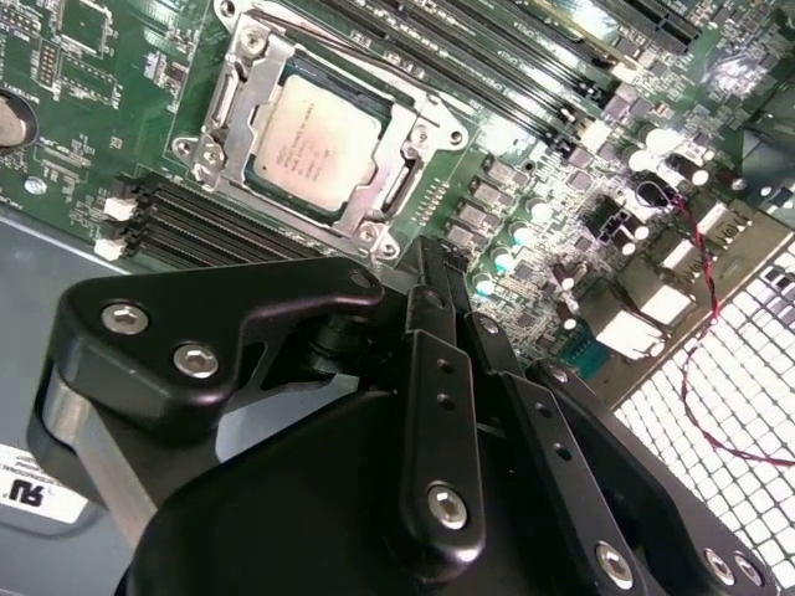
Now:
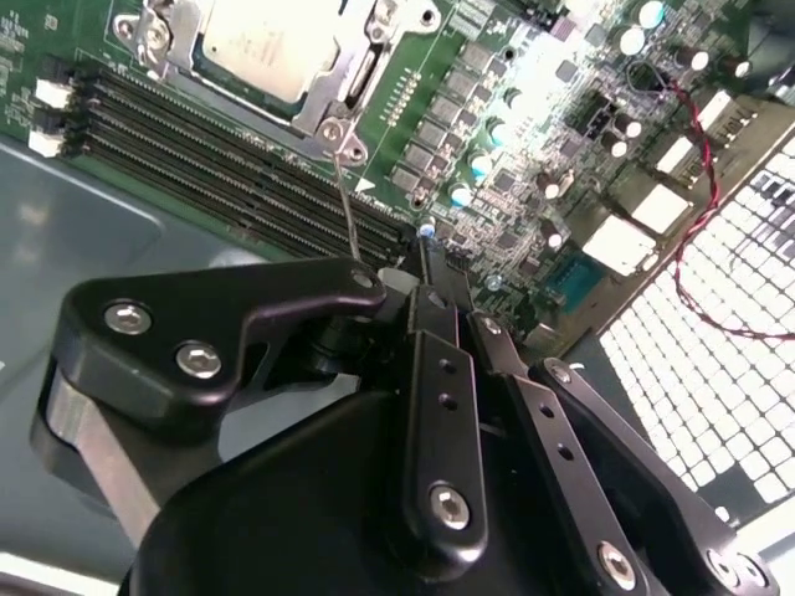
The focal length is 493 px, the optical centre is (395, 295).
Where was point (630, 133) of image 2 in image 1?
[638, 235]
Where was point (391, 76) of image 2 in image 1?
[423, 185]
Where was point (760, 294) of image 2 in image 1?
[757, 400]
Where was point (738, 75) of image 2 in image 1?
[734, 188]
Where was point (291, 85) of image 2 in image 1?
[332, 196]
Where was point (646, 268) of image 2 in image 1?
[654, 355]
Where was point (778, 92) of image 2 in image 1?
[769, 210]
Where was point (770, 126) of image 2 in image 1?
[765, 237]
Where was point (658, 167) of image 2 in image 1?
[663, 263]
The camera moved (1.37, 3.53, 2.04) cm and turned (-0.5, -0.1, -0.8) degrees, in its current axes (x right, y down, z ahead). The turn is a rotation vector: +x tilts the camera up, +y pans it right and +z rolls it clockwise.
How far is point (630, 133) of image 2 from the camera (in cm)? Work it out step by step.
Match in image 1: (638, 235)
Lens distortion: small
With the camera's turn undone = (638, 235) rotated by (0.5, 0.1, 0.8) degrees = (640, 234)
Disparity in y = 234 - 133 = 101 px
Pixels from centre = 234 - 295 = -61 px
Depth = (focal length * move down - pixels from centre * move ahead) / disparity = (493 * 3.53 - (-61) * 2.04) / 101 = (1740.29 - (-124.44)) / 101 = 1864.73 / 101 = 18.5 cm
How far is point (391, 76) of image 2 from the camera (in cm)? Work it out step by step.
Match in image 1: (423, 185)
Lens distortion: small
With the camera's turn undone = (423, 185) rotated by (0.5, 0.1, 0.8) degrees = (425, 181)
Disparity in y = 181 - 76 = 105 px
Pixels from centre = 181 - 295 = -114 px
Depth = (focal length * move down - pixels from centre * move ahead) / disparity = (493 * 3.53 - (-114) * 2.04) / 105 = (1740.29 - (-232.56)) / 105 = 1972.85 / 105 = 18.8 cm
